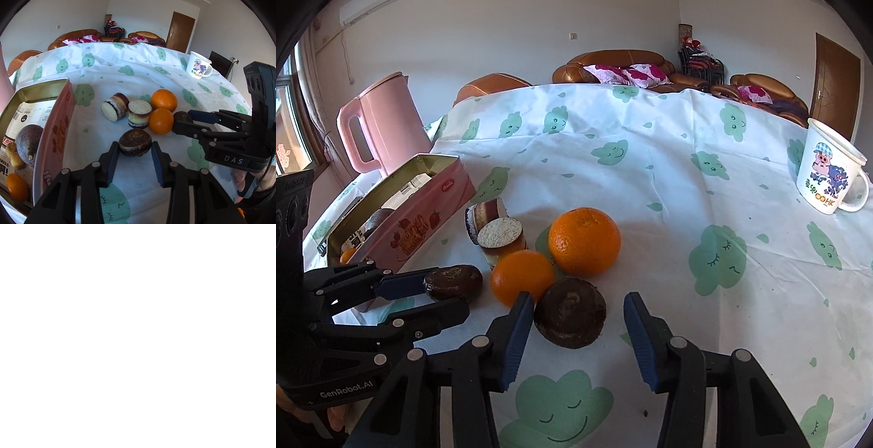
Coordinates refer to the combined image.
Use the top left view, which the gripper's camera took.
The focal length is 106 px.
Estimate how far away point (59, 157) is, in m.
0.10
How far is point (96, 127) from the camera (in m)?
0.14
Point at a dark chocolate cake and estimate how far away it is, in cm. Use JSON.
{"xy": [135, 145], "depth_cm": 10.7}
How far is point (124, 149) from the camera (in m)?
0.11
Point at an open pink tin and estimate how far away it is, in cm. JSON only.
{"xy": [56, 121], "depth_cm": 10.1}
